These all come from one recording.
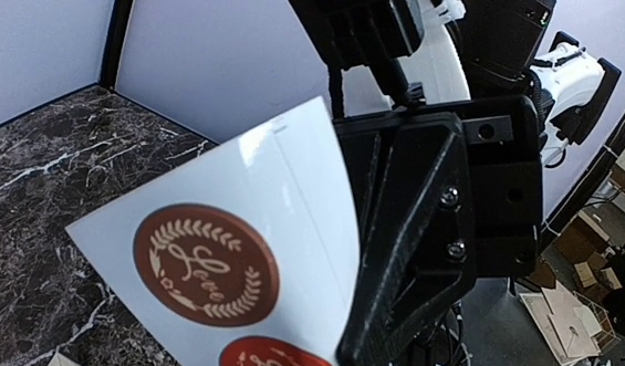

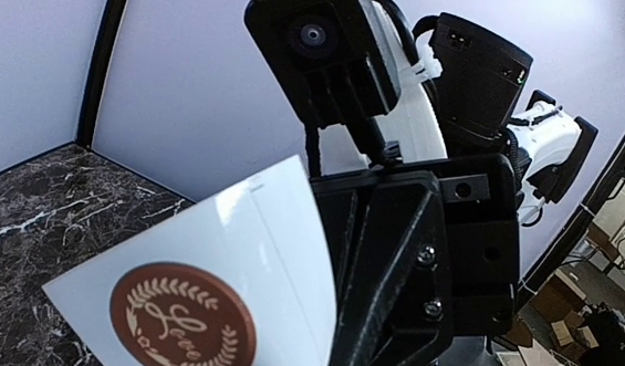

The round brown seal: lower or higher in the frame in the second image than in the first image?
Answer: lower
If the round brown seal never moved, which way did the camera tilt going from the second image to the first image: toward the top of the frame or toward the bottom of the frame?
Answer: toward the bottom of the frame
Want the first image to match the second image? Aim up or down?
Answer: up
